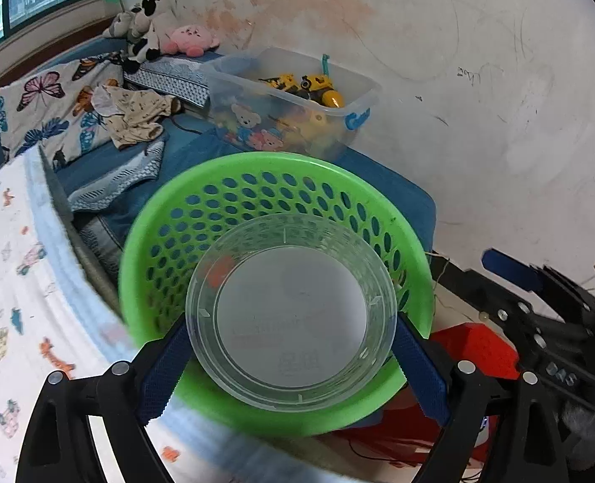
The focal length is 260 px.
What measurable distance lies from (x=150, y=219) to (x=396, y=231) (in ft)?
0.78

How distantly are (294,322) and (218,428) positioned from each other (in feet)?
0.32

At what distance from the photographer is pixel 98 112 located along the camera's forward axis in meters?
0.63

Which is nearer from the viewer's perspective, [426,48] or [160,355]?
[160,355]

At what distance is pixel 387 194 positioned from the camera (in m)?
0.71

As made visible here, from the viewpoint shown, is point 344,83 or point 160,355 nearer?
point 160,355

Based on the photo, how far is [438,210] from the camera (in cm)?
79.8

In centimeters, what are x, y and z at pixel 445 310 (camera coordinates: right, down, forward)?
(64.2, 29.5, 96.2)

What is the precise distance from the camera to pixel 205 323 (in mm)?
108

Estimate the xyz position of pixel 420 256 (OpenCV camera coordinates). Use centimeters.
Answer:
(12.2, 1.4, 23.5)

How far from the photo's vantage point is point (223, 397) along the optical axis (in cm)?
13.8

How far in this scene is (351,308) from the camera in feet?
0.38

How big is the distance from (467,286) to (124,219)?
0.67m

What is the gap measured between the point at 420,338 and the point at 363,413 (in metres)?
0.09

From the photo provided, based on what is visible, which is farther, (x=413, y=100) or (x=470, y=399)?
(x=413, y=100)

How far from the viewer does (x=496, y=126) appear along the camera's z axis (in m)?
0.50

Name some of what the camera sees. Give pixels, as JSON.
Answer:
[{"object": "clear lid", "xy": [292, 316]}]

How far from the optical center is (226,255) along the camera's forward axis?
0.12 metres
